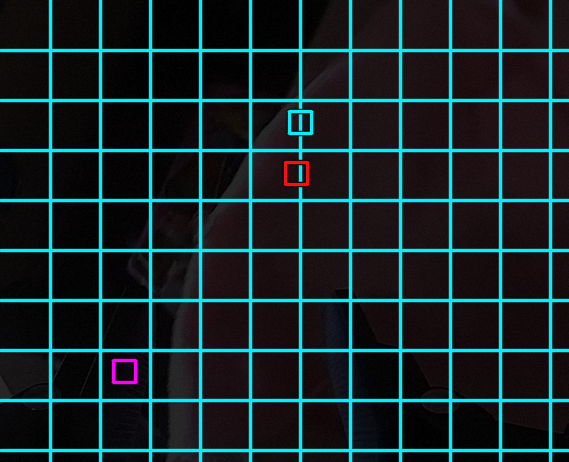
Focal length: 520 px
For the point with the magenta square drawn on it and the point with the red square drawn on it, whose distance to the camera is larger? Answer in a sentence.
Between the point with the magenta square drawn on it and the point with the red square drawn on it, the greater distance from the camera belongs to the point with the red square drawn on it.
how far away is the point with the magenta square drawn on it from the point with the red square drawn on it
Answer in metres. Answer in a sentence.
The straight-line distance between the point with the red square drawn on it and the point with the magenta square drawn on it is 0.066 m.
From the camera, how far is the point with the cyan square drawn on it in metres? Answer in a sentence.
The point with the cyan square drawn on it has a depth from the camera of 0.133 m.
